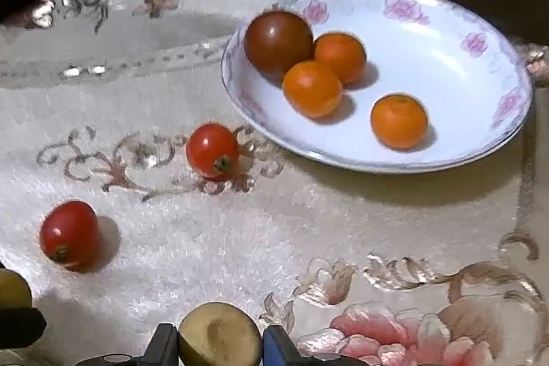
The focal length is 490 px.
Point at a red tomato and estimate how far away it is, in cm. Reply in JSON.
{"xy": [70, 237], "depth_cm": 22.5}
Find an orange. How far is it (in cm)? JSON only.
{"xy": [399, 118], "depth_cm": 23.5}
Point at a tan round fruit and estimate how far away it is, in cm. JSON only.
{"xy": [220, 341], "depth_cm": 13.5}
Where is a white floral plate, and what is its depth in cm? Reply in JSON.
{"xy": [436, 52], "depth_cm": 28.9}
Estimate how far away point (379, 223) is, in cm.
23.0
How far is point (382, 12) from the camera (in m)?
0.309
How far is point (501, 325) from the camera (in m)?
0.186
